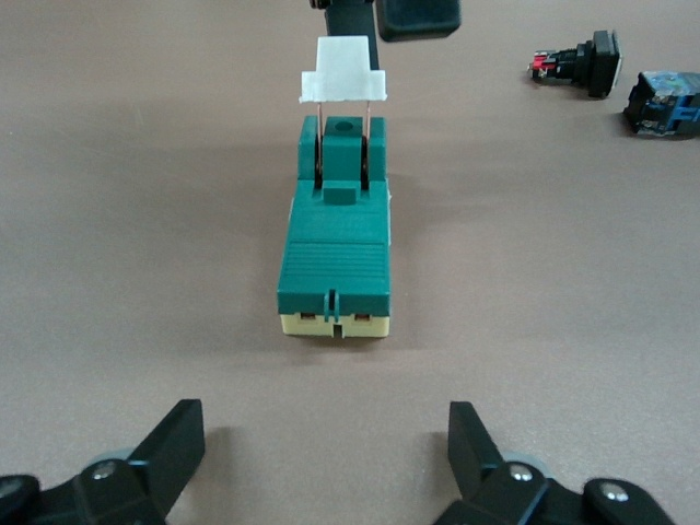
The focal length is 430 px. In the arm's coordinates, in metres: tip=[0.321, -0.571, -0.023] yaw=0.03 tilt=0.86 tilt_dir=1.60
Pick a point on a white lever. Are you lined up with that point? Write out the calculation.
White lever: at (341, 73)
Spot straight below the gripper: (326, 427)
Error right in the image ≈ 0.006 m
Error up in the image ≈ 0.138 m
Image right, in the arm's axes = (cos(yaw), sin(yaw)) = (cos(0.03), sin(0.03)) = (1.000, 0.030)
Image up, in the arm's axes = (-sin(yaw), cos(yaw)) = (-0.030, 1.000)
Move = error right × image right + error up × image up = 0.006 × (1.000, 0.030) + 0.138 × (-0.030, 1.000) = (0.002, 0.138) m
Target = tip + move = (0.321, -0.571) + (0.002, 0.138) = (0.323, -0.433) m
Length of the move = √(0.002² + 0.138²) = 0.138 m
Lined up (within 0.02 m)? 0.138 ≥ 0.02, so no
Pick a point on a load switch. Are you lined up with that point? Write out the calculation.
Load switch: at (335, 248)
Spot straight below the gripper: (326, 427)
Error right in the image ≈ 0.004 m
Error up in the image ≈ 0.056 m
Image right, in the arm's axes = (cos(yaw), sin(yaw)) = (cos(0.03), sin(0.03)) = (1.000, 0.030)
Image up, in the arm's axes = (-sin(yaw), cos(yaw)) = (-0.030, 1.000)
Move = error right × image right + error up × image up = 0.004 × (1.000, 0.030) + 0.056 × (-0.030, 1.000) = (0.002, 0.056) m
Target = tip + move = (0.321, -0.571) + (0.002, 0.056) = (0.323, -0.515) m
Length of the move = √(0.002² + 0.056²) = 0.056 m
Lined up (within 0.02 m)? 0.056 ≥ 0.02, so no
